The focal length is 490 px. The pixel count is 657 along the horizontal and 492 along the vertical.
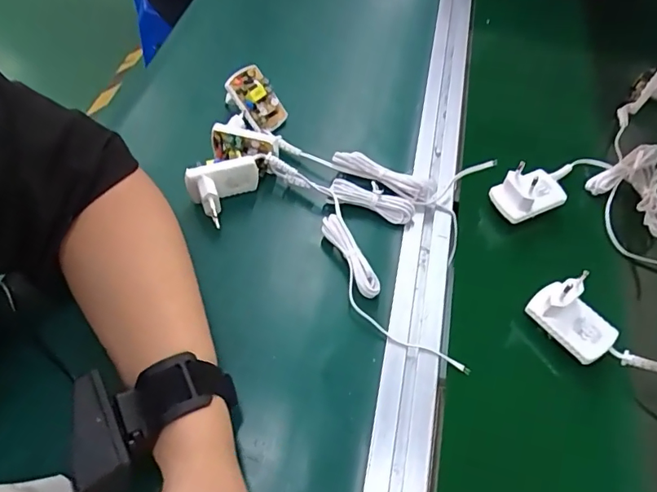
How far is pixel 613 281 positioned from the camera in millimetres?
504

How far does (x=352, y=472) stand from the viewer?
314mm

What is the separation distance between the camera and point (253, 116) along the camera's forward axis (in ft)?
1.55

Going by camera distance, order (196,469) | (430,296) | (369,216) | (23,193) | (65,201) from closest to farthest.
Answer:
(196,469) → (23,193) → (65,201) → (430,296) → (369,216)

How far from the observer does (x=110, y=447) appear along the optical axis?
0.847 feet

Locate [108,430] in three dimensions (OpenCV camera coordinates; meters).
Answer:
(-0.120, 0.101, 0.264)

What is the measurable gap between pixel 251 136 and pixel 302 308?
0.528 ft

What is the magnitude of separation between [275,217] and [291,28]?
0.51 meters

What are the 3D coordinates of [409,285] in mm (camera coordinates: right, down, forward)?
(66, 32, 399)

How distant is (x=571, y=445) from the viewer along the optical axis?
1.346 feet

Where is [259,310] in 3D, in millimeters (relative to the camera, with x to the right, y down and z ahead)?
(-55, 52, 389)

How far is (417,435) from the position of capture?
0.33 metres

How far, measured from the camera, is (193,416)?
260 mm

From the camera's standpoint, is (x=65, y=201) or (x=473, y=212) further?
(x=473, y=212)

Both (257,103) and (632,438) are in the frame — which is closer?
(632,438)

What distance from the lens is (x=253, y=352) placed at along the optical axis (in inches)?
14.70

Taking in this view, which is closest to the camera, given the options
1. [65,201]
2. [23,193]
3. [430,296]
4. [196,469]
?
[196,469]

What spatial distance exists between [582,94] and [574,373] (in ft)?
2.05

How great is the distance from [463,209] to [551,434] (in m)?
0.21

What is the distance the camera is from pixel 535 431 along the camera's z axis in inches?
16.55

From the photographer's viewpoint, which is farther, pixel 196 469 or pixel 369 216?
pixel 369 216

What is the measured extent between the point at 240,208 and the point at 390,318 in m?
0.17

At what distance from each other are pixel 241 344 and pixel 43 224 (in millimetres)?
162
